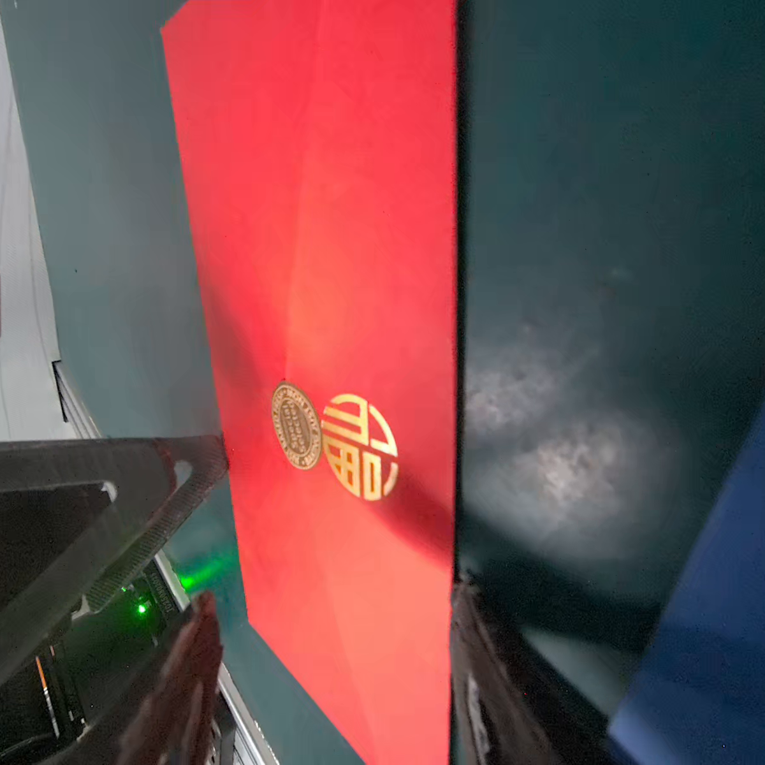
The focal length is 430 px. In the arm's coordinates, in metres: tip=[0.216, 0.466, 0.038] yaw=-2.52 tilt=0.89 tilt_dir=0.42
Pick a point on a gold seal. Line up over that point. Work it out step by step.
Gold seal: pixel (294, 415)
Spot straight below the gripper: (394, 571)
Offset right in the image ≈ -0.040 m
Offset up in the image ≈ 0.027 m
Image right, in the arm's axes = (cos(yaw), sin(yaw)) = (cos(-2.52), sin(-2.52)) = (-0.813, -0.582)
Image up, in the arm's axes = (-sin(yaw), cos(yaw)) = (0.582, -0.813)
Move = offset right * image right + offset up * image up = -0.040 * (-0.813, -0.582) + 0.027 * (0.582, -0.813) = (0.048, 0.001) m
Goal = tip + move = (0.216, 0.466) + (0.048, 0.001) = (0.264, 0.467) m
Length of the move = sqrt(0.048^2 + 0.001^2) = 0.048 m
Lined up before moving (within 0.02 m)? 0.048 >= 0.02, so no
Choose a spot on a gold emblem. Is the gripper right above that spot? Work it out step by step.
Gold emblem: pixel (357, 455)
Spot straight below the gripper: (394, 571)
Offset right in the image ≈ -0.013 m
Offset up in the image ≈ 0.025 m
Image right, in the arm's axes = (cos(yaw), sin(yaw)) = (cos(-2.52), sin(-2.52)) = (-0.813, -0.582)
Image up, in the arm's axes = (-sin(yaw), cos(yaw)) = (0.582, -0.813)
Move = offset right * image right + offset up * image up = -0.013 * (-0.813, -0.582) + 0.025 * (0.582, -0.813) = (0.025, -0.013) m
Goal = tip + move = (0.216, 0.466) + (0.025, -0.013) = (0.241, 0.453) m
Length of the move = sqrt(0.025^2 + (-0.013)^2) = 0.028 m
Lined up (within 0.02 m)? 0.028 >= 0.02, so no
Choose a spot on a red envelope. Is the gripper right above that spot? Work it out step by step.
Red envelope: pixel (315, 88)
Spot straight below the gripper: (394, 571)
Offset right in the image ≈ -0.024 m
Offset up in the image ≈ 0.103 m
Image right, in the arm's axes = (cos(yaw), sin(yaw)) = (cos(-2.52), sin(-2.52)) = (-0.813, -0.582)
Image up, in the arm's axes = (-sin(yaw), cos(yaw)) = (0.582, -0.813)
Move = offset right * image right + offset up * image up = -0.024 * (-0.813, -0.582) + 0.103 * (0.582, -0.813) = (0.079, -0.070) m
Goal = tip + move = (0.216, 0.466) + (0.079, -0.070) = (0.295, 0.396) m
Length of the move = sqrt(0.079^2 + (-0.070)^2) = 0.106 m
Lined up (within 0.02 m)? 0.106 >= 0.02, so no
